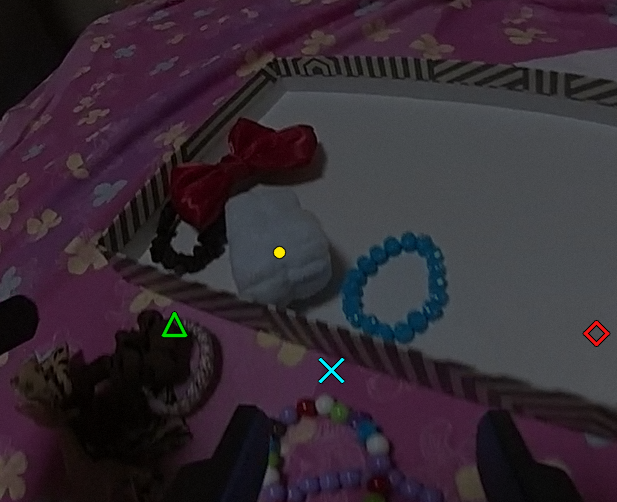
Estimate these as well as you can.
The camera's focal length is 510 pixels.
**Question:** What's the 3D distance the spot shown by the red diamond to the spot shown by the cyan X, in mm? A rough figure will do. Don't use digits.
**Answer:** One hundred thirty millimetres

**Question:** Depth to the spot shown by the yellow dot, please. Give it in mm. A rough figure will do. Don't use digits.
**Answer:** Two hundred forty-eight millimetres

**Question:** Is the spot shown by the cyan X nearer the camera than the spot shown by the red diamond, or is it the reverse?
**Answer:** The spot shown by the red diamond

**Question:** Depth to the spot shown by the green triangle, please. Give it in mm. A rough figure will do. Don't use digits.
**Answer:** Two hundred seventy-one millimetres

